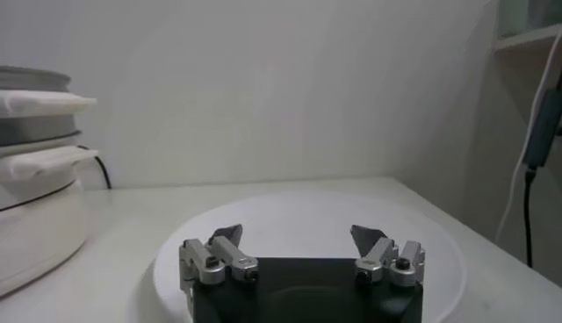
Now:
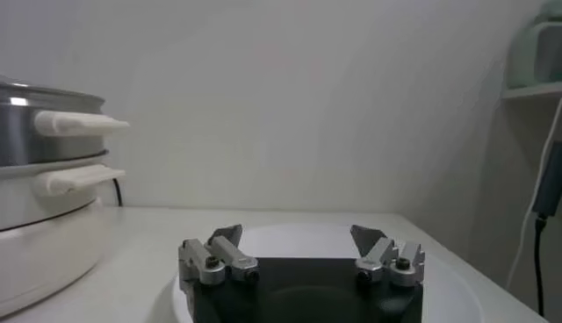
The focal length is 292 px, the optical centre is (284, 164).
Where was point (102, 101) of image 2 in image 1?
[66, 78]
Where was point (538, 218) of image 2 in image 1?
[528, 170]
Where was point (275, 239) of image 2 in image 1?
[264, 208]
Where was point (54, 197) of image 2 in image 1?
[23, 181]
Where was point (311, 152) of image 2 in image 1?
[298, 118]
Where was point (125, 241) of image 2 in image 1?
[113, 222]
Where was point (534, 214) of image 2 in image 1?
[524, 166]
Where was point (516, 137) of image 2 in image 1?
[508, 89]
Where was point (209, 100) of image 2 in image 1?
[187, 71]
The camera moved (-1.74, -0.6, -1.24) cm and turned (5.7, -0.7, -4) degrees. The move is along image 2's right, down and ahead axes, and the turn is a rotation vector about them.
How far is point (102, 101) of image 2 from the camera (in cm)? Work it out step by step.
Match in image 1: (66, 78)
Lens distortion: small
Corrected for the turn = (66, 78) rotated by (-5.7, 0.7, 4) degrees = (82, 95)
Disparity in x = 82 - 102 = -20 px
Pixels from centre = 82 - 284 = -202 px
Depth = (focal length * move right - pixels from centre * move ahead) / disparity = (292 * (-1.74) - (-202) * (-1.24)) / (-20) = (-508.08 - 250.48) / (-20) = -758.56 / (-20) = 37.9 cm
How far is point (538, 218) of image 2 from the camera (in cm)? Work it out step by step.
Match in image 1: (528, 170)
Lens distortion: small
Corrected for the turn = (528, 170) rotated by (-5.7, 0.7, 4) degrees = (535, 217)
Disparity in x = 535 - 538 = -3 px, too small to triangulate
Depth by eye ~ 54.2 cm
